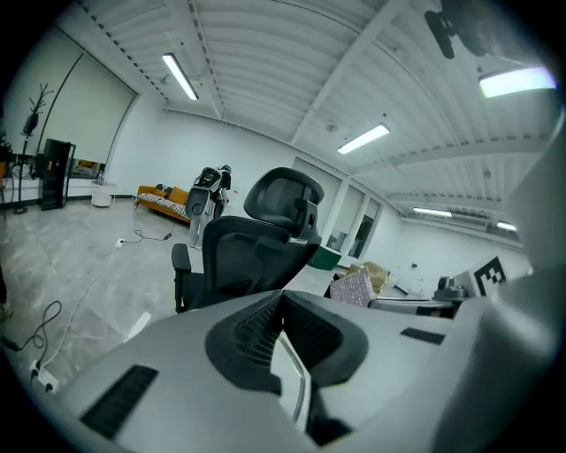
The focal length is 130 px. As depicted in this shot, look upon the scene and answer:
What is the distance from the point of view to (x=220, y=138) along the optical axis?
2883mm

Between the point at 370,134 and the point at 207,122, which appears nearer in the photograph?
the point at 370,134

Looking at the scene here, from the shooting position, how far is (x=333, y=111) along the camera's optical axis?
1.695 m

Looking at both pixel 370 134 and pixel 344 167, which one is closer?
pixel 370 134

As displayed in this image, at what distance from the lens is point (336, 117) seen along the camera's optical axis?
1810mm

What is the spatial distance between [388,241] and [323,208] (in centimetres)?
287.1

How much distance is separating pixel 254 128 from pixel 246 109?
0.546 meters

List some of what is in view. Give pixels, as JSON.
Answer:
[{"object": "glass lid", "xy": [297, 380]}]

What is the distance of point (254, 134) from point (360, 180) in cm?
327.1

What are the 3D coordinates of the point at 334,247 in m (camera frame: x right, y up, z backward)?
(1.664, -0.708, -4.055)

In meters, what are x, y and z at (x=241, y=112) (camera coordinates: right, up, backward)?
(-0.952, 2.648, -2.527)

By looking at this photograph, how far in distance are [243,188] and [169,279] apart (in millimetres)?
2568

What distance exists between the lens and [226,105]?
2.332 m

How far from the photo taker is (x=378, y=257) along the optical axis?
4.098 meters

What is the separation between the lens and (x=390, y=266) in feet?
13.686

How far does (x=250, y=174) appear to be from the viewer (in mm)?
3182

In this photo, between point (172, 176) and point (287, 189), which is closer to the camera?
point (287, 189)

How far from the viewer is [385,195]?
145.46 inches
